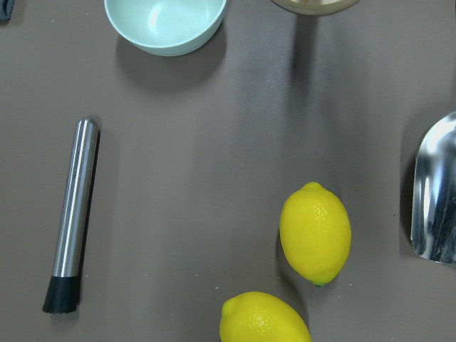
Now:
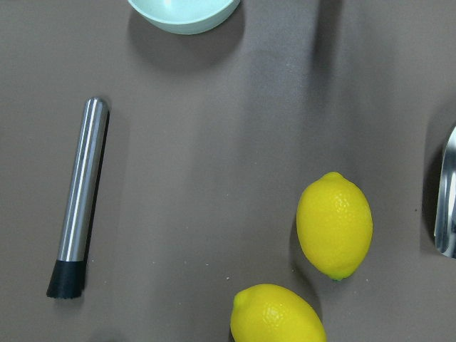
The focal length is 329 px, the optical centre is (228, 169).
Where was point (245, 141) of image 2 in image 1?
[230, 155]
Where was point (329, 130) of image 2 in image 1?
[309, 142]
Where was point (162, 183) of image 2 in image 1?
[152, 198]
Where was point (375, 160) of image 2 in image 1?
[354, 169]
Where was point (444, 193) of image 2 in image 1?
[418, 198]
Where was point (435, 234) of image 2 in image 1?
[412, 238]
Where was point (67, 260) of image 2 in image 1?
[62, 276]
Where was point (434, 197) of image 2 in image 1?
[410, 202]
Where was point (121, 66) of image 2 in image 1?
[110, 88]
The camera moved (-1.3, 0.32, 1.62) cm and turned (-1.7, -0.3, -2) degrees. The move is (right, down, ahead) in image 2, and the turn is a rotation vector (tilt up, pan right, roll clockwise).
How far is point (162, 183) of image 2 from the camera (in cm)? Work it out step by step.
Match in image 1: (152, 198)
Lens distortion: small
Without the rotation = (152, 198) rotated by (1.7, 0.3, 2) degrees = (153, 186)
Disparity in x = 153 - 162 = -9 px, too small to triangulate
Depth by eye ≈ 35.1 cm
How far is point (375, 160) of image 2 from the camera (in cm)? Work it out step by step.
Match in image 1: (354, 169)
Lens distortion: small
Without the rotation = (354, 169) rotated by (1.7, 0.3, 2) degrees = (356, 164)
Disparity in x = 356 - 375 = -19 px
Pixels from centre = 356 - 228 = 128 px
Depth = (focal length * move right - pixels from centre * move ahead) / disparity = (329 * (-1.3) - 128 * 1.62) / (-19) = (-427.7 - 207.36) / (-19) = -635.06 / (-19) = 33.4 cm
